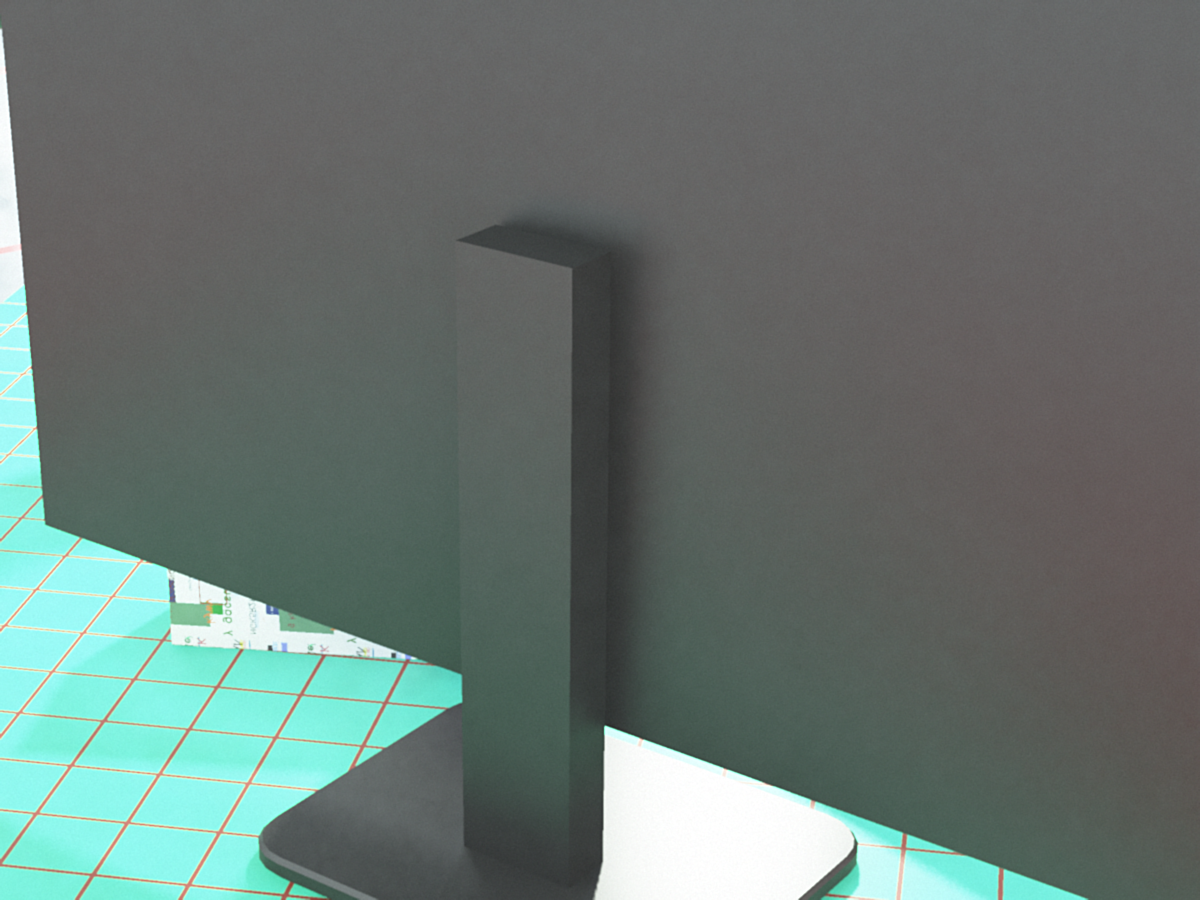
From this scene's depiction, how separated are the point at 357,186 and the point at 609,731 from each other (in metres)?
0.306

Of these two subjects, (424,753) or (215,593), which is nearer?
(424,753)

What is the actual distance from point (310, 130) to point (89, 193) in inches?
5.61

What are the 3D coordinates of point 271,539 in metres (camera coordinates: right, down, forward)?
(-0.146, 0.040, 1.082)

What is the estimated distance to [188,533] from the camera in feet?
3.654

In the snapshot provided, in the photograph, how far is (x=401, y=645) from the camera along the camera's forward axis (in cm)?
105.4

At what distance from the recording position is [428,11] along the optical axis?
93.4cm

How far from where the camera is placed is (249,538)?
1.090 meters

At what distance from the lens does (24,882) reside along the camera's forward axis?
1021mm

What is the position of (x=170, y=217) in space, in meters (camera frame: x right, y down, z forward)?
(-0.186, -0.101, 1.054)

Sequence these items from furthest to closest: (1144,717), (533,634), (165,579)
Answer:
(165,579), (533,634), (1144,717)

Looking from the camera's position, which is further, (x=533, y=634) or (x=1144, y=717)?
(x=533, y=634)

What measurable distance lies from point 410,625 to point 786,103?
314 millimetres

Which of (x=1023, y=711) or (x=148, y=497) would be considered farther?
(x=148, y=497)

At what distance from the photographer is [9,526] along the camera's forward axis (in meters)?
1.348

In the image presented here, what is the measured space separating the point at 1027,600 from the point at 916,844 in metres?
0.230

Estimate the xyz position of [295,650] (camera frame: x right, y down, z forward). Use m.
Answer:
(-0.152, 0.100, 1.213)

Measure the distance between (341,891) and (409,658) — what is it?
0.719 feet

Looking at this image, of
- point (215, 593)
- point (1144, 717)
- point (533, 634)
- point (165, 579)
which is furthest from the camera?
point (165, 579)

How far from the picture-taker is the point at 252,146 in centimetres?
101.1

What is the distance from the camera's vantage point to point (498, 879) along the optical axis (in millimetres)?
1009

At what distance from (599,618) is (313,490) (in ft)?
0.517

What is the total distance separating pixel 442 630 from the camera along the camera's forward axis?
1037mm
